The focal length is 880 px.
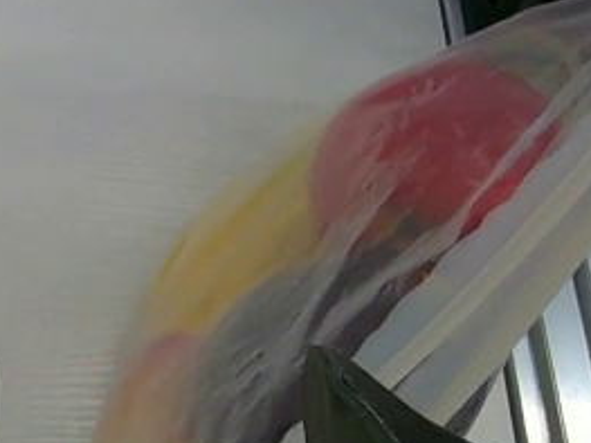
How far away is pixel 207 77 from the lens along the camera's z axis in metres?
0.474

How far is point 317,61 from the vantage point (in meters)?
0.498

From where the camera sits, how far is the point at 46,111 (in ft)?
1.436

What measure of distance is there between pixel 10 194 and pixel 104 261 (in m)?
0.058

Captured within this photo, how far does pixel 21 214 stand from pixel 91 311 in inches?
2.37

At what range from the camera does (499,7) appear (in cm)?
52.9

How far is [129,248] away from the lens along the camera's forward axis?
16.13 inches

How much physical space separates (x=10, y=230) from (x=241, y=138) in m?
0.130

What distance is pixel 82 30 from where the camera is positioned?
1.543ft

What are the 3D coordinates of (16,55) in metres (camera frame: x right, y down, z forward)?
(-0.147, -0.088, 0.451)

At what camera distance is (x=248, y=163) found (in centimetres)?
45.0

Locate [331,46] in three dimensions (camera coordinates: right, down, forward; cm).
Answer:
(1.8, -9.8, 50.6)

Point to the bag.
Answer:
(353, 261)

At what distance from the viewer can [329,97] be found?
1.596ft
